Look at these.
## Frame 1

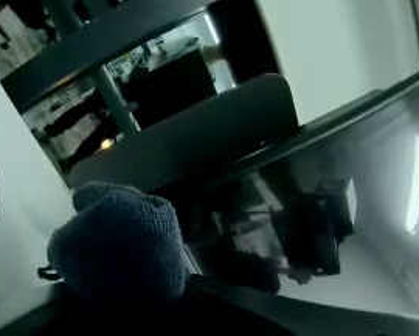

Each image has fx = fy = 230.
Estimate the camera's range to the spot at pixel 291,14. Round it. around 48 centimeters
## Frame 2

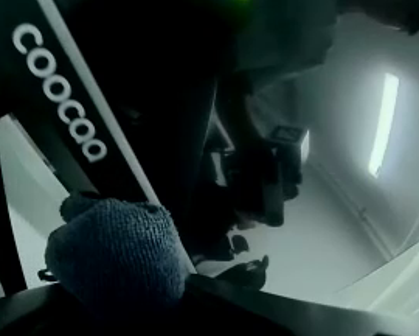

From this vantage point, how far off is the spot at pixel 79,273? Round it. around 6 centimeters
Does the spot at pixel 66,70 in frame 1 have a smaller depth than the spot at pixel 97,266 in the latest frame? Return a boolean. false
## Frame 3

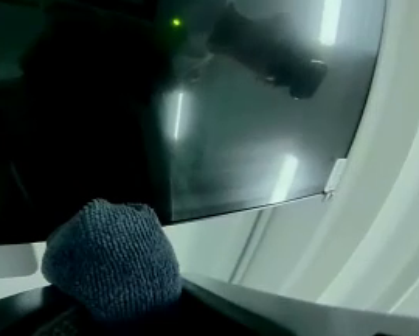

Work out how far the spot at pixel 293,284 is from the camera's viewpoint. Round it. around 96 centimeters
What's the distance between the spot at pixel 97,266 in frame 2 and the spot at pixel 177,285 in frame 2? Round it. around 3 centimeters
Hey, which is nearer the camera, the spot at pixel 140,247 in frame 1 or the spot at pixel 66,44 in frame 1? the spot at pixel 140,247 in frame 1
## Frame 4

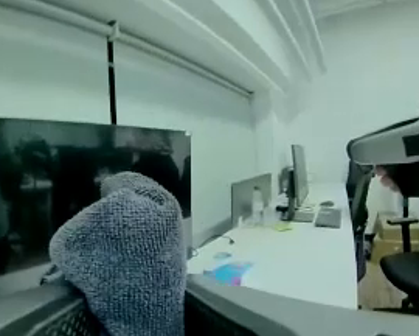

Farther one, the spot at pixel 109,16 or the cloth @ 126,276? the spot at pixel 109,16
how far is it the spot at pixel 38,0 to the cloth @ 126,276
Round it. around 100 centimeters
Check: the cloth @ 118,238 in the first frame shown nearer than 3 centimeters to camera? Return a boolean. false
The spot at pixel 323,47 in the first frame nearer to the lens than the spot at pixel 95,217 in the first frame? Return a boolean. false
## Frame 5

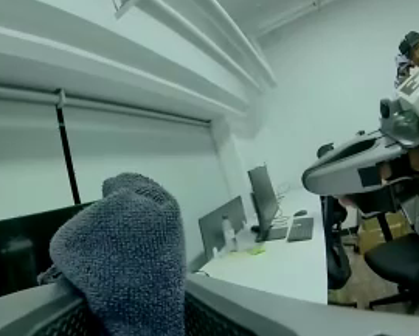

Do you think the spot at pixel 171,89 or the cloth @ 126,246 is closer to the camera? the cloth @ 126,246
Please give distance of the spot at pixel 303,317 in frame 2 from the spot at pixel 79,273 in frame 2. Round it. around 7 centimeters
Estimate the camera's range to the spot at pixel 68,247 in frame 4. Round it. around 7 centimeters
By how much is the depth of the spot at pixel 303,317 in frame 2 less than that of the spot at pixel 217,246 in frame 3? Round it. 84 centimeters
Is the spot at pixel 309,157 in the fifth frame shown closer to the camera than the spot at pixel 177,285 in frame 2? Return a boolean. false
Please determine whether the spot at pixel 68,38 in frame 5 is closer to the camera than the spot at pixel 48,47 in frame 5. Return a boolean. false
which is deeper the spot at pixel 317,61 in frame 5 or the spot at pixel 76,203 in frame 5 the spot at pixel 317,61 in frame 5
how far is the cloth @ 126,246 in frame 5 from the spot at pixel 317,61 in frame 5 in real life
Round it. around 332 centimeters
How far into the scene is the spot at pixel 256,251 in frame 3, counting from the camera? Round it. around 102 centimeters
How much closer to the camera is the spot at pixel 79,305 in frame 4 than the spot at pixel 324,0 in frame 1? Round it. 42 centimeters
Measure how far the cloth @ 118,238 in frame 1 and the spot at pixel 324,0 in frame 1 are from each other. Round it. around 66 centimeters
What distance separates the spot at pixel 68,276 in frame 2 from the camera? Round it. around 6 centimeters
